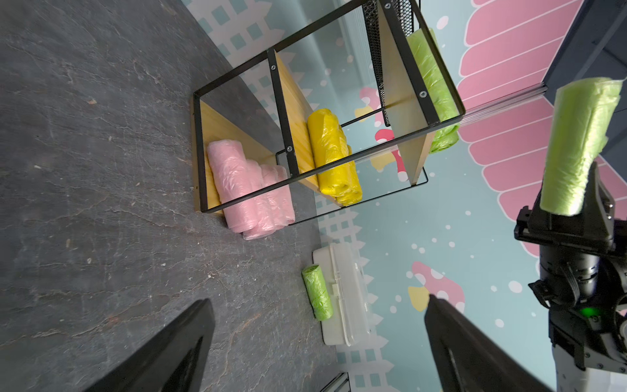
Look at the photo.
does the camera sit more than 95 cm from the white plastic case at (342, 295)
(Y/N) N
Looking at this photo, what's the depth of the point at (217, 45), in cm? 55.4
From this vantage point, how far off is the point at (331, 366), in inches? 24.2
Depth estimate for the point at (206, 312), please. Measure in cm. 9.8
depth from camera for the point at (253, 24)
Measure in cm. 53.0
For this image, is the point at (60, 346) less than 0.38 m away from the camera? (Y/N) Y
